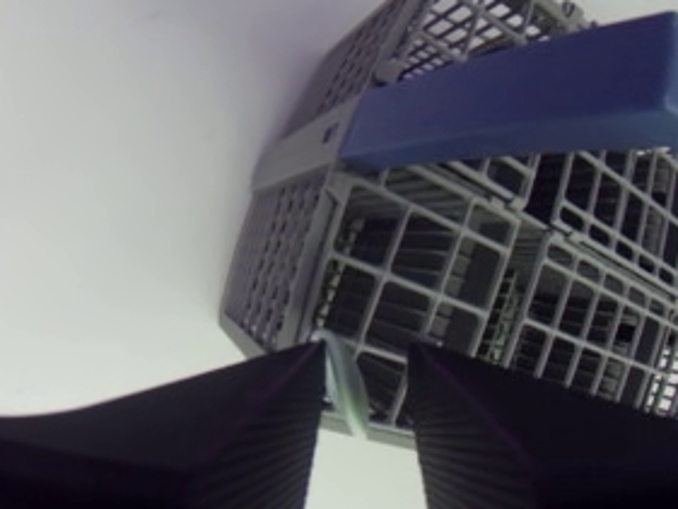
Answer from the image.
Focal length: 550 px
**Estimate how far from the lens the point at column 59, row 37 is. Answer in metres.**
0.21 metres

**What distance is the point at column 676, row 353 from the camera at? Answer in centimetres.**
19 centimetres

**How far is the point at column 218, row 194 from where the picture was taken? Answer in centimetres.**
24 centimetres

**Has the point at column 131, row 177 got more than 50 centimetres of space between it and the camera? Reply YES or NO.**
NO

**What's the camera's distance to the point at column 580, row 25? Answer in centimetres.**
16 centimetres

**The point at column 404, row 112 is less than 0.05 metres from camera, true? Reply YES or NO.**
NO

